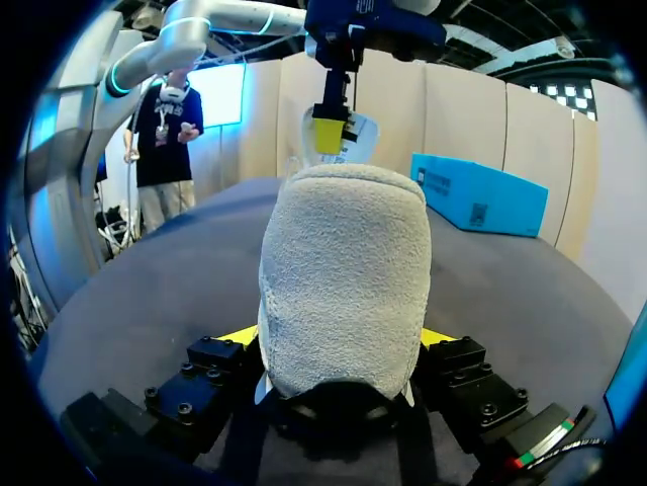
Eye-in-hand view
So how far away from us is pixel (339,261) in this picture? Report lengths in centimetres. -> 7.0 centimetres.
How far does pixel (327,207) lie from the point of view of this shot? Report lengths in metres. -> 0.070 metres.
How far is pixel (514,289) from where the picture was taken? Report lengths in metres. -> 0.203 metres.
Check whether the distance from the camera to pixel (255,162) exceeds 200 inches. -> No.
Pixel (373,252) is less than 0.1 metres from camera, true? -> Yes.
